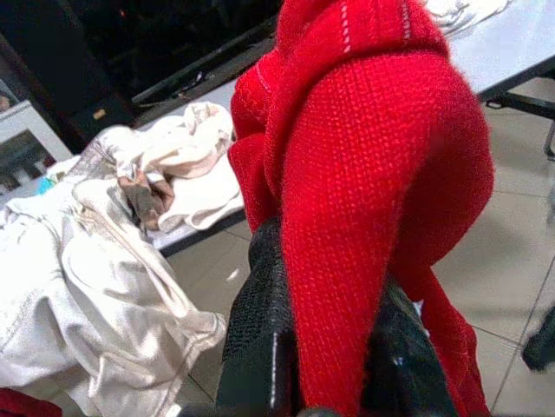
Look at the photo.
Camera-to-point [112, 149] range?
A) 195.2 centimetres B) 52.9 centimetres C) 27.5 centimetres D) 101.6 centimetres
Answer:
B)
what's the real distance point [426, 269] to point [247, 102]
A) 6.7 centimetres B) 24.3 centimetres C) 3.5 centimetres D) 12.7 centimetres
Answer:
A)
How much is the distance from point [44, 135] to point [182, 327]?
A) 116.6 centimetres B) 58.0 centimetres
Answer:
A)
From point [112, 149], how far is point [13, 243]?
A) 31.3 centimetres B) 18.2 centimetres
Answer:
B)
